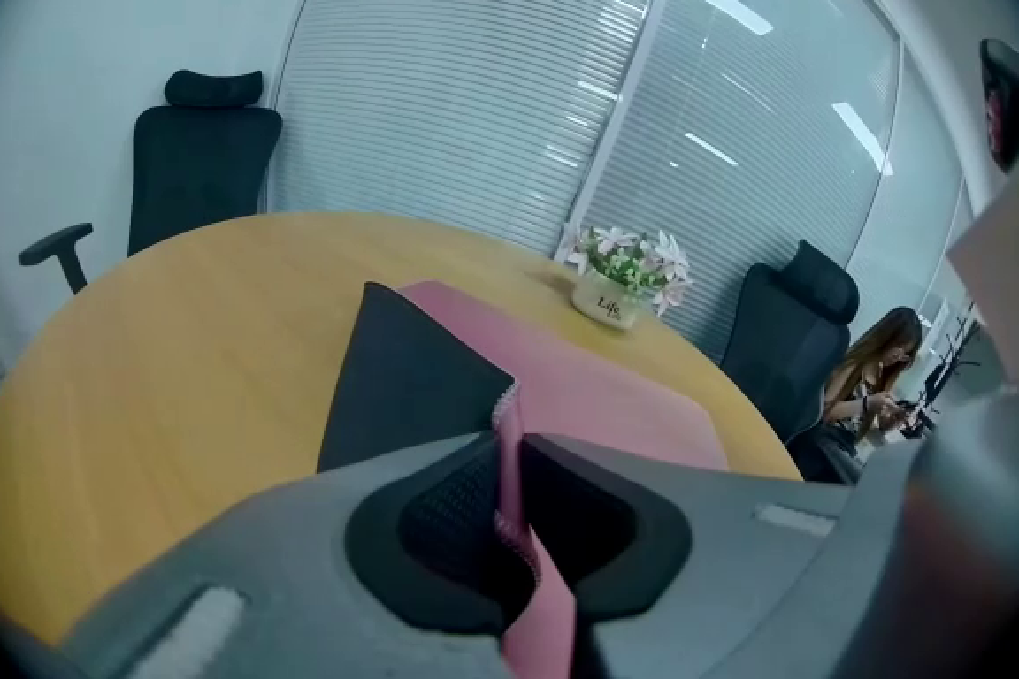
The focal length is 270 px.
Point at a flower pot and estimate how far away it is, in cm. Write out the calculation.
Position in the image: (604, 299)
Opposite edges: (577, 285), (636, 318)
Apparent size = √((636 − 577)² + (318 − 285)²) = 68 px
True size ≈ 12.3 cm
Depth = focal length × true size ÷ apparent size = 270 × 12.3 ÷ 68 = 48.8 cm
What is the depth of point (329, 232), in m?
0.43
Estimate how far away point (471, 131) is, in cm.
65.9
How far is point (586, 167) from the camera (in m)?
0.67
